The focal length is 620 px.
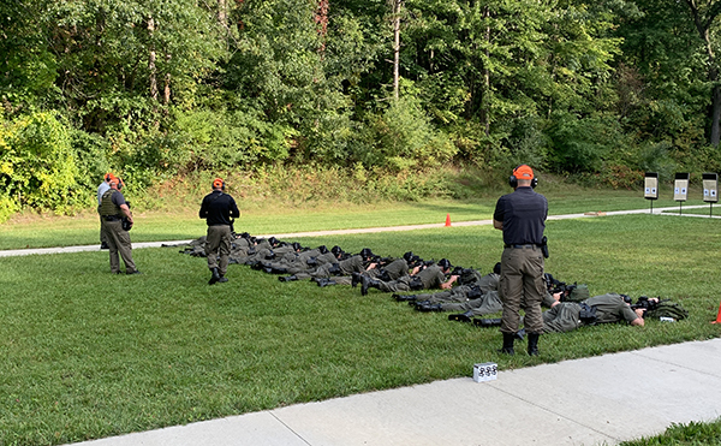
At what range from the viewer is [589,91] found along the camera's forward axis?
149ft

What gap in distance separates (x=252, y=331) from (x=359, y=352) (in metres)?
1.77

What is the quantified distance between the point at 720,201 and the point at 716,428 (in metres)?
36.2

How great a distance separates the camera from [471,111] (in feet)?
145

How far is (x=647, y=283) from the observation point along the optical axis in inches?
438

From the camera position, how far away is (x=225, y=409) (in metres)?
5.07

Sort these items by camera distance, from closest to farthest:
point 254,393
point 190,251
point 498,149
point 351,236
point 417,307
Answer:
1. point 254,393
2. point 417,307
3. point 190,251
4. point 351,236
5. point 498,149

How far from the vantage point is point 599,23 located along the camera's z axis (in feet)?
143

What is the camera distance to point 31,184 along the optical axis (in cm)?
2478

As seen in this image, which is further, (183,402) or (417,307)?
(417,307)

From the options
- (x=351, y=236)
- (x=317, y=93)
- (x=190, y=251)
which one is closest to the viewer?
(x=190, y=251)

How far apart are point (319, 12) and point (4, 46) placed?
56.2 ft

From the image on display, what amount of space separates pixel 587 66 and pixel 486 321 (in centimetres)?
4138

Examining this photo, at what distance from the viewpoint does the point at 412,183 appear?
35.0 metres

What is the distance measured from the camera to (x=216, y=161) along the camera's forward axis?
30.6 metres

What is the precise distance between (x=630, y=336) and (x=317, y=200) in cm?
2492

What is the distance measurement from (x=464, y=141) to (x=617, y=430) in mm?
36433

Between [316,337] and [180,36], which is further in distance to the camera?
[180,36]

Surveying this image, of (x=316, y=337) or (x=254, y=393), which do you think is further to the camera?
(x=316, y=337)

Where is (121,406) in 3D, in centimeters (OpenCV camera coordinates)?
(-199, 153, 515)

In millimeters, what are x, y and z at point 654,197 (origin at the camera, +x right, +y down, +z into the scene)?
(12884, -1107, 27125)

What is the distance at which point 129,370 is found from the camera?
622cm

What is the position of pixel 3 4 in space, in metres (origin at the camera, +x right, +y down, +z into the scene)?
(-14.65, -8.96, 25.34)
